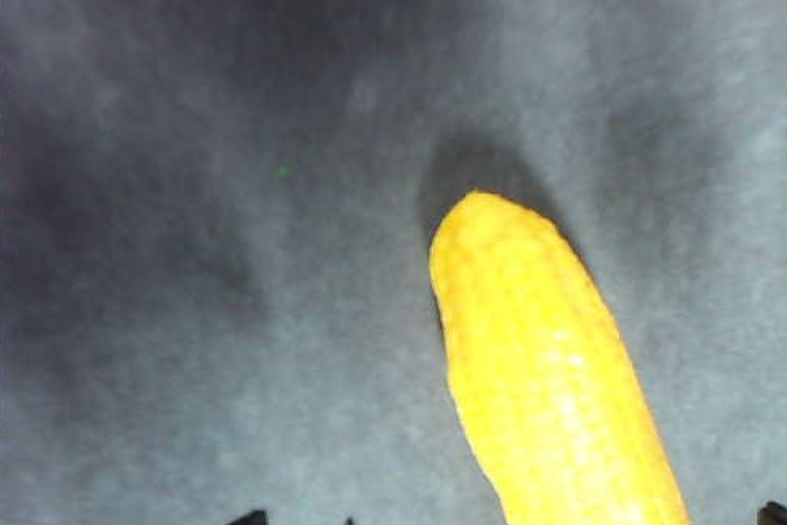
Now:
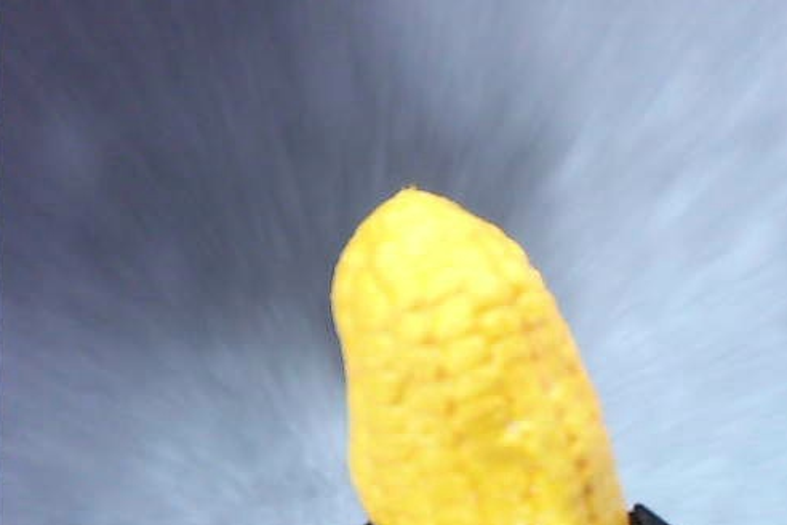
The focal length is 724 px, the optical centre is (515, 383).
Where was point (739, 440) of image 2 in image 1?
out of view
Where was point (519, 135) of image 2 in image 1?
[713, 117]
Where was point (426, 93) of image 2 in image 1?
[638, 77]
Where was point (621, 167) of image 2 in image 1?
out of view
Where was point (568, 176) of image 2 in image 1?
[753, 156]
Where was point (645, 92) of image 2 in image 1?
out of view
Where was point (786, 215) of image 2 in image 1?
out of view
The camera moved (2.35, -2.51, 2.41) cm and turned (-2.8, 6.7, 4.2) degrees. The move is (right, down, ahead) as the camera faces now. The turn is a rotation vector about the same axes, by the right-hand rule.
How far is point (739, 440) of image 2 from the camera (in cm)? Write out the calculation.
In image 1: out of view, so can't triangulate
Depth ≈ 21.1 cm
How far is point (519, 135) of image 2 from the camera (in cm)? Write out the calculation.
In image 1: (713, 117)
Lens distortion: small
Corrected for the turn = (713, 117) rotated by (2.8, -6.7, -4.2) degrees = (606, 72)
Shift in x = 606 - 519 = 87 px
Pixels from centre = 606 - 515 = 91 px
Depth = (focal length * move right - pixels from centre * move ahead) / shift = (724 * 2.35 - 91 * 2.41) / 87 = (1701.4 - 219.31) / 87 = 1482.09 / 87 = 17.0 cm
